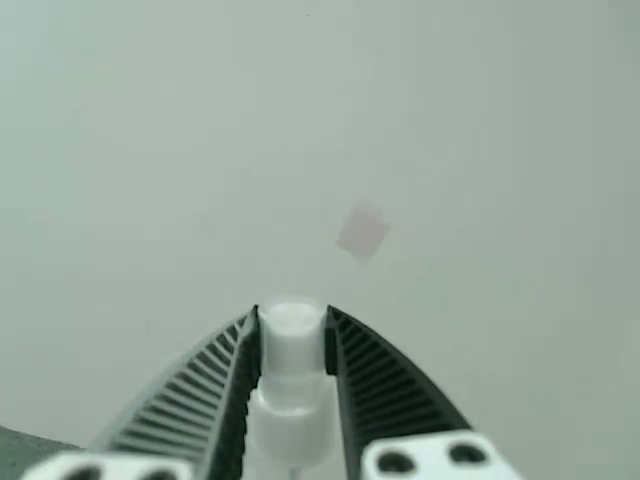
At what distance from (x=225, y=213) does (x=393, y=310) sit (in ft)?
0.780

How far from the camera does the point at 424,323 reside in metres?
0.576

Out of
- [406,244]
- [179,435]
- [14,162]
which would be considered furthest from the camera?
[406,244]

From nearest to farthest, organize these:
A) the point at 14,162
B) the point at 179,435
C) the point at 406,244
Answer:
the point at 179,435 < the point at 14,162 < the point at 406,244

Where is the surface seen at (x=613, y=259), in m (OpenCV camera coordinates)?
(0.395, 0.022, 0.609)

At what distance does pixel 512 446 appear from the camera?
25.23 inches

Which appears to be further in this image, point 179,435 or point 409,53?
point 409,53

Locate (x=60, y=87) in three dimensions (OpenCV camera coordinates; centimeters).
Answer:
(-25.3, -15.2, 44.5)

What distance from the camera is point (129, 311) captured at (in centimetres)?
49.7

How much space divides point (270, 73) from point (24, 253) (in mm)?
314

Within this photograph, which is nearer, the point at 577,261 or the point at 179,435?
the point at 179,435

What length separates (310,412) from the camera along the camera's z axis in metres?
0.136

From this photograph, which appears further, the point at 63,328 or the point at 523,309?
the point at 523,309

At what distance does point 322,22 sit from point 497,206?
29.9cm

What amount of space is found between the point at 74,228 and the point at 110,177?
0.064 metres

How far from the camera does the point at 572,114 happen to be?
0.551 m

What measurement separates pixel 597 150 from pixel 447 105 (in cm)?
20.8

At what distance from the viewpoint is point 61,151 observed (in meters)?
0.453

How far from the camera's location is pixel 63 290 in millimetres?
478

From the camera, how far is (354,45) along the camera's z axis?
1.608ft

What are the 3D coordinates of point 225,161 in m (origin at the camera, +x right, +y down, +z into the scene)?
(-0.102, -0.089, 0.492)

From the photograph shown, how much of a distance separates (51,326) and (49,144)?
190 mm

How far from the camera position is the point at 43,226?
46.0cm
